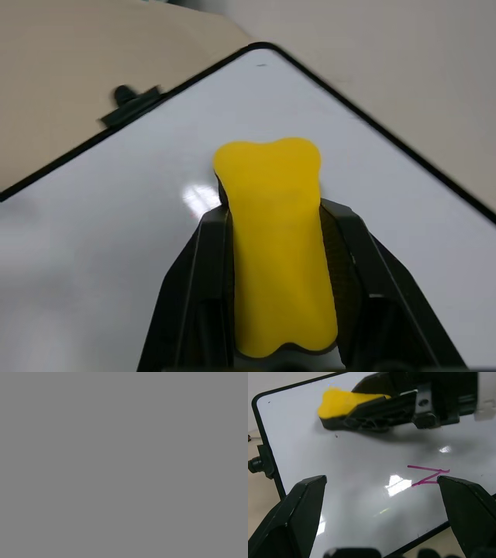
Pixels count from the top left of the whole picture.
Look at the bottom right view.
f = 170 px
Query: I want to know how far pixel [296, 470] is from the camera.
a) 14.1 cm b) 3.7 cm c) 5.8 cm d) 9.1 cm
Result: a)
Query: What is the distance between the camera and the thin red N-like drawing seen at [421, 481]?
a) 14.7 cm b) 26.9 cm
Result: a)
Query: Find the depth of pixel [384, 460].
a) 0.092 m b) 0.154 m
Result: b)
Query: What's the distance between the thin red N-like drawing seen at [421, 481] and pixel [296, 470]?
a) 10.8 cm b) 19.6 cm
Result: a)
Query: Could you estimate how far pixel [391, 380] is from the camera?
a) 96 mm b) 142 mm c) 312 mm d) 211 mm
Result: b)
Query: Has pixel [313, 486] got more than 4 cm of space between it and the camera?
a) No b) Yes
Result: b)
